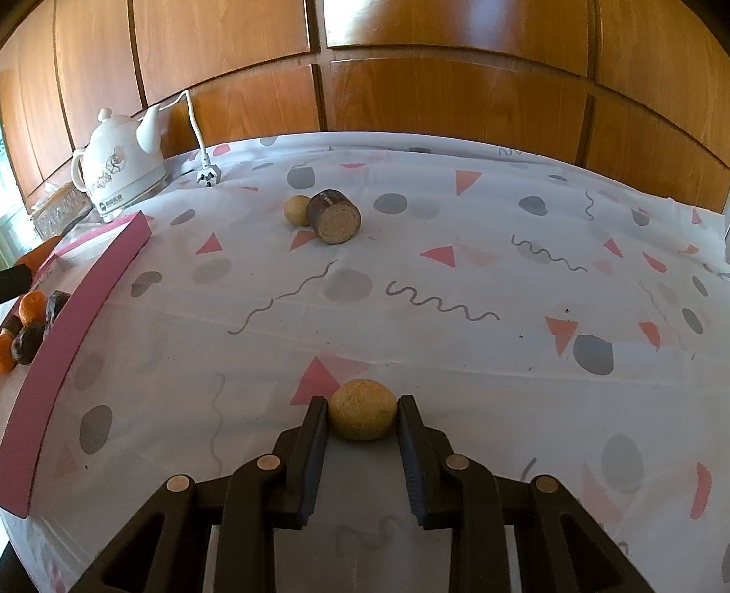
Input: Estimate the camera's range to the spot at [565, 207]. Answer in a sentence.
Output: I'd estimate 24.1 cm.
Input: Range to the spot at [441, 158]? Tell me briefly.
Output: Looks like 34.1 cm.
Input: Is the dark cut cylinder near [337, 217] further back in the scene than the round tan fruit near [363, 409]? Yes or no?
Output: yes
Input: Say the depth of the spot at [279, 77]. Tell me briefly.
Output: Approximately 35.5 cm.
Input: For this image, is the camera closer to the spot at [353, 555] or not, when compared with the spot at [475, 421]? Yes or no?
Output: yes
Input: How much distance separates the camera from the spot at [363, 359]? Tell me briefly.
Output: Maybe 14.0 cm.
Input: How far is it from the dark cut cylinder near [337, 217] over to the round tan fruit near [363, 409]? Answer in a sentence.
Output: The distance is about 14.0 cm.
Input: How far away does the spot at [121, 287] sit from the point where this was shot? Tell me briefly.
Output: Roughly 19.1 cm from the viewpoint.
